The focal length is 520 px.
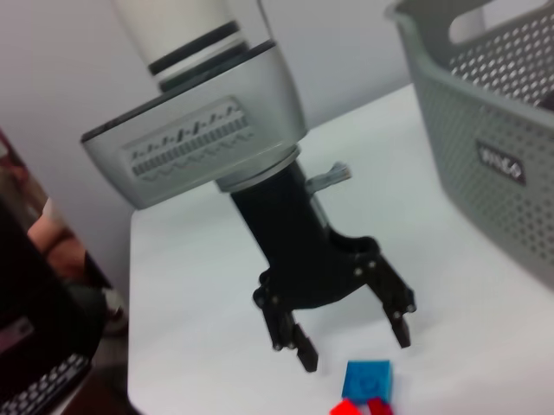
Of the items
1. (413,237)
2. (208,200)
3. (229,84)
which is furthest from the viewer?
(208,200)

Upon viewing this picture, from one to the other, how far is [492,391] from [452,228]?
177 millimetres

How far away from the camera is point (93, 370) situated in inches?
33.33

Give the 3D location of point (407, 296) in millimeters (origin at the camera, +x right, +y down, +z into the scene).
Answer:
(84, 58, 354)

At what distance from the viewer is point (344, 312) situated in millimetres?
444

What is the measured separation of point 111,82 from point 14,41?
12.2cm

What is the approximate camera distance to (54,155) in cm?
73.6

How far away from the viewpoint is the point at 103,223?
801mm

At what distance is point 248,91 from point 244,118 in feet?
0.044

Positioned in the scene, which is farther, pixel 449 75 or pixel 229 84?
pixel 449 75

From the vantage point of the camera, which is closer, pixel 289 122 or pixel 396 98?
pixel 289 122

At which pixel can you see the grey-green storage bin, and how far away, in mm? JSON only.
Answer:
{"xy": [485, 130], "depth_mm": 364}

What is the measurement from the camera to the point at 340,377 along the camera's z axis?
391 millimetres

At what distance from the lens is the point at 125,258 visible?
2.746 feet

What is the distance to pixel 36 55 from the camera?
67.1cm

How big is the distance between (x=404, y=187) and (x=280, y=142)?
12.89 inches

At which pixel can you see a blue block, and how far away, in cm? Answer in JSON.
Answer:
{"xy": [366, 380], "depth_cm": 36.9}

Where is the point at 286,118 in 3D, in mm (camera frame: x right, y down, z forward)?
(2, -47, 265)

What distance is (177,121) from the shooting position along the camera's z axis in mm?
261
